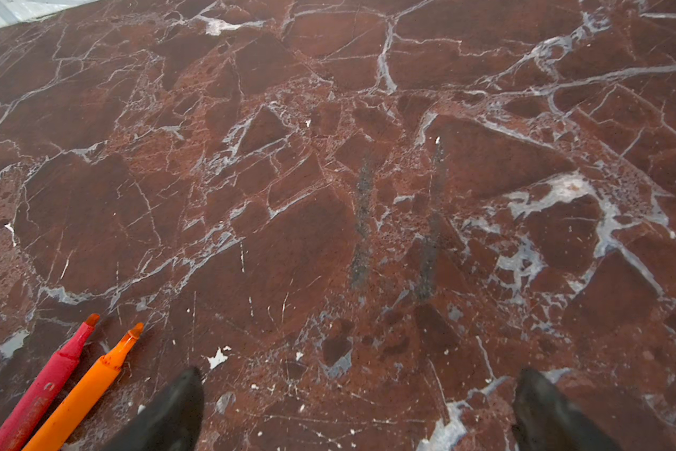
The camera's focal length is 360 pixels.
- Based on this camera view, which vertical direction (down or up) increases the gripper's clearance from the red pen located at (11,436)?
- Up.
- Tell me: which way should the gripper move sideways to line up with the red pen located at (11,436), left or right?
- Left.
- If the red pen located at (11,436) had to go to where the orange pen located at (54,432) is, what would the move be in the camera's left/right, up/down and forward/back directions?
- Right 1.1 inches, then up 0.2 inches, then back 0.1 inches.
